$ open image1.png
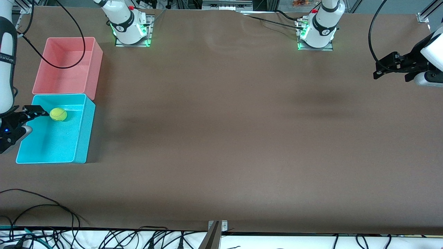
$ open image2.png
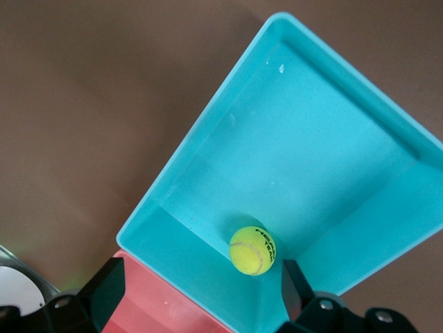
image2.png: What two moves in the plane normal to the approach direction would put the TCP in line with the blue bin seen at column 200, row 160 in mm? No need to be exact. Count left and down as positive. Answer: (18, -45)
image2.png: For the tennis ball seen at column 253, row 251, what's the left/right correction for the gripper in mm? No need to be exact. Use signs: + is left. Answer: -51
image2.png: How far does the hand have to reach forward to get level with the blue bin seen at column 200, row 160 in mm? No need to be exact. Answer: 215
